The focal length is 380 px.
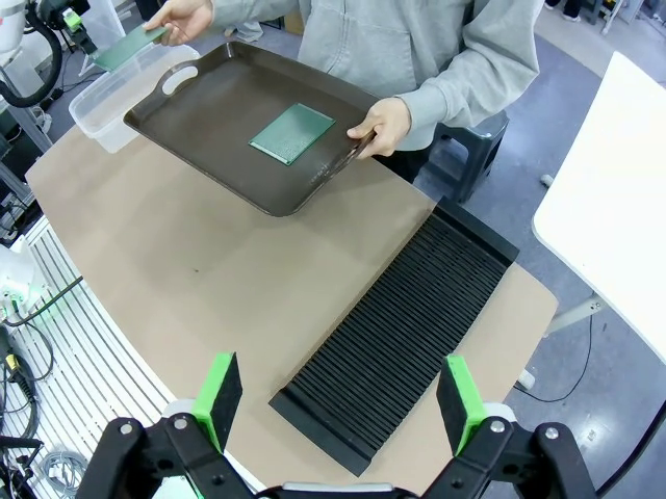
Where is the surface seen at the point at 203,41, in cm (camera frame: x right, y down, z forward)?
(-91.2, -151.3, 222.4)

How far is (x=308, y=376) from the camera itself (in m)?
0.58

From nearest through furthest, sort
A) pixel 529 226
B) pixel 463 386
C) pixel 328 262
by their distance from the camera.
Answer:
pixel 463 386 < pixel 328 262 < pixel 529 226

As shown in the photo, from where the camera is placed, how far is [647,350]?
1.45 metres

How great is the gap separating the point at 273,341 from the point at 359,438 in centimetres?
21.5

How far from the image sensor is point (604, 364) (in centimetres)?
143.8

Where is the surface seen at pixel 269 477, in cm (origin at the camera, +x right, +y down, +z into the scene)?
(-10.5, 35.8, 53.1)

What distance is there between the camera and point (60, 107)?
2.02 metres

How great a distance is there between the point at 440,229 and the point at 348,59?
37.8 centimetres

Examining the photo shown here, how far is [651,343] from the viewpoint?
0.60 metres

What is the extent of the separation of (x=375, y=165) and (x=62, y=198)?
0.73 metres

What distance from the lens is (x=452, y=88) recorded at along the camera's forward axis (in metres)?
0.55

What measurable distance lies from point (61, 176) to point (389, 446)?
37.13 inches

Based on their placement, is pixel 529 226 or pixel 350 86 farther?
pixel 529 226

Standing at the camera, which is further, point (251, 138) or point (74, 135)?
point (74, 135)

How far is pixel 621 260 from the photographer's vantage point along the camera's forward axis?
26.78 inches

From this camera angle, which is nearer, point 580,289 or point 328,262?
point 328,262

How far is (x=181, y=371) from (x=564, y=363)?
5.253 feet

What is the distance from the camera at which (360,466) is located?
0.50 metres

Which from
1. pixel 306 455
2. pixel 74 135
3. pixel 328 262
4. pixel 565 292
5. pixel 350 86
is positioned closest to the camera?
pixel 306 455

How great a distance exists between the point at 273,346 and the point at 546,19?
3708mm

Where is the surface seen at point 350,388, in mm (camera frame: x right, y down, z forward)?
(26, 210, 576)

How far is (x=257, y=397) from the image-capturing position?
58.3 centimetres
